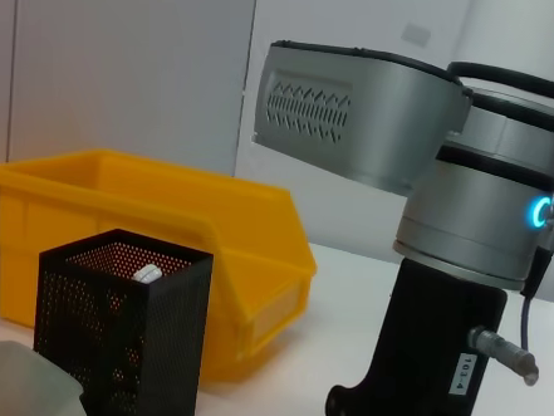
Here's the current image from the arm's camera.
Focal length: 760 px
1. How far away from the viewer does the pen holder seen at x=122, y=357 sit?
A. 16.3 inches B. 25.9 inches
A.
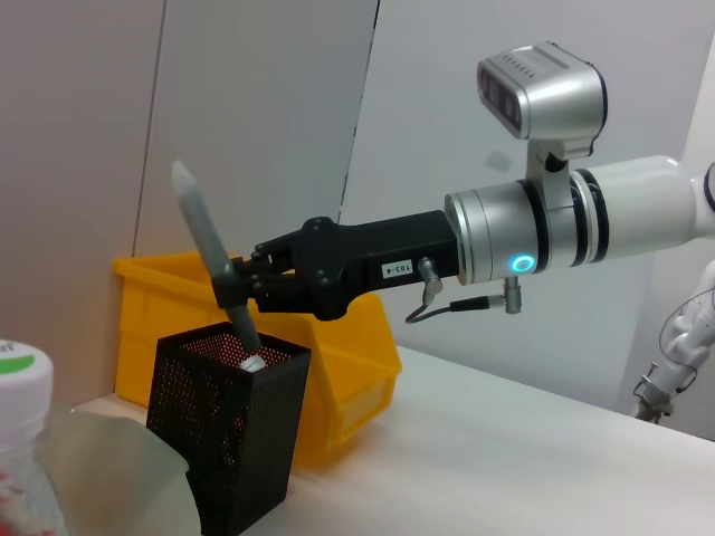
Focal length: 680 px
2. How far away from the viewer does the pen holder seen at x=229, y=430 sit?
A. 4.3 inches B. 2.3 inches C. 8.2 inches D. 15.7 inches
D.
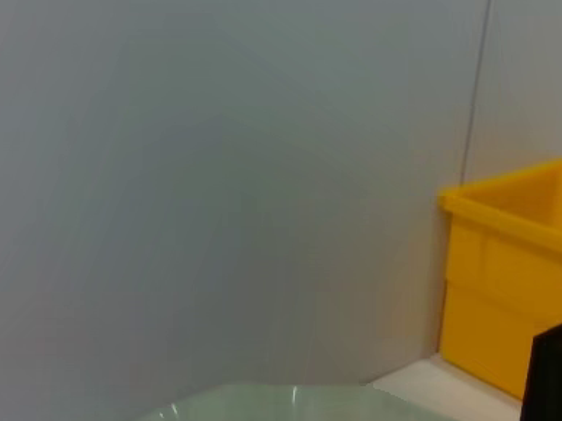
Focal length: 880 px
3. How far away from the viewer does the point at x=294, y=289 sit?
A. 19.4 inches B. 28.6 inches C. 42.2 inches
A.
